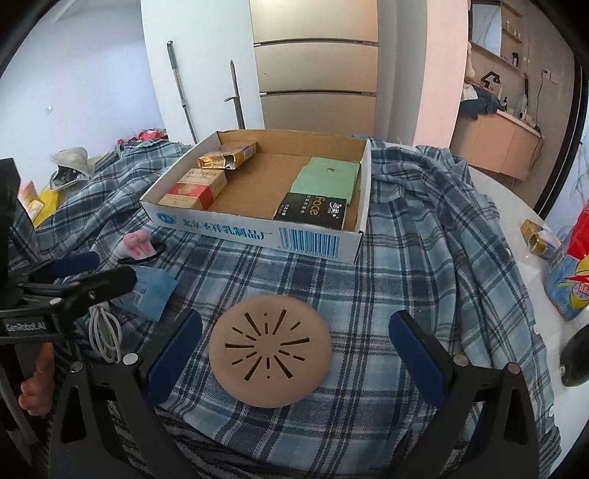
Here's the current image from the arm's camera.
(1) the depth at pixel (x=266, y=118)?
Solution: 94 centimetres
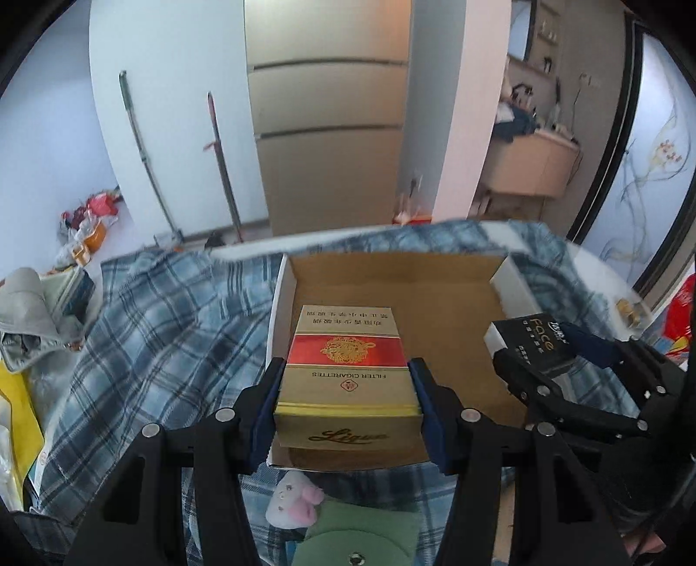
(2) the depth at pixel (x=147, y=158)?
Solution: 101 centimetres
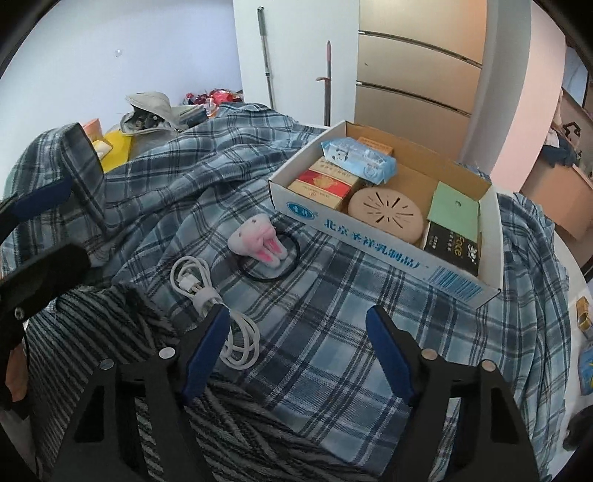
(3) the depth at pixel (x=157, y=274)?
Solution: 18 centimetres
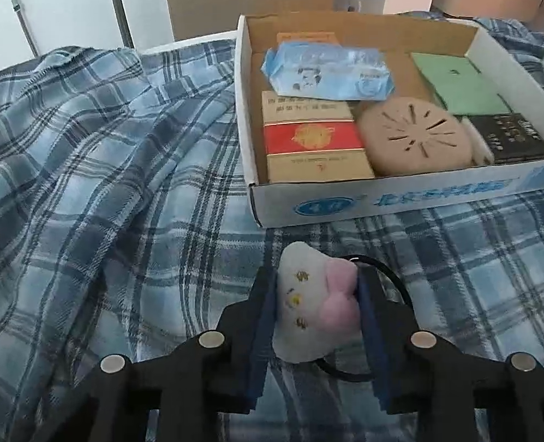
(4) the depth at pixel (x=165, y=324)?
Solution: 16 centimetres
